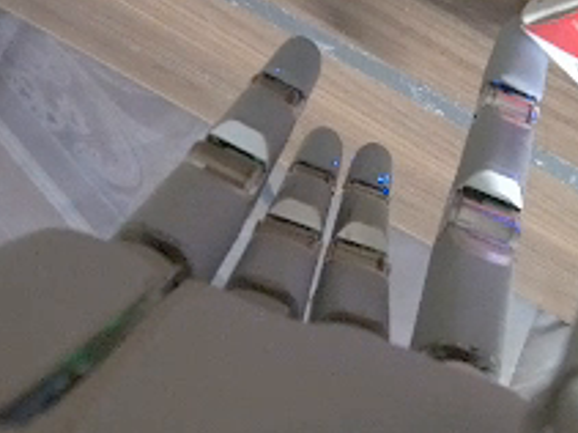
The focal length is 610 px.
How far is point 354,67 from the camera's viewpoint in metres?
0.248

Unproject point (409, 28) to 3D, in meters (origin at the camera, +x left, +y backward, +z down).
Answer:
(-0.041, -0.198, -0.058)

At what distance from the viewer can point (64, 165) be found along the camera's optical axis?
0.511 meters

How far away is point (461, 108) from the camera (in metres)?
0.228

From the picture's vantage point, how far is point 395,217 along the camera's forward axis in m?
0.446

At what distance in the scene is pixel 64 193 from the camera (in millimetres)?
507

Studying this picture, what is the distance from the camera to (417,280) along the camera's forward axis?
469 mm

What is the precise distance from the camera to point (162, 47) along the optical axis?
0.377 m

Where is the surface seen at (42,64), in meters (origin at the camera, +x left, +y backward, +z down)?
(0.192, -0.528, -0.114)

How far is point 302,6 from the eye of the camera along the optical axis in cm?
22.7

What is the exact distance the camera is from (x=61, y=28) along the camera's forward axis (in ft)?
1.574
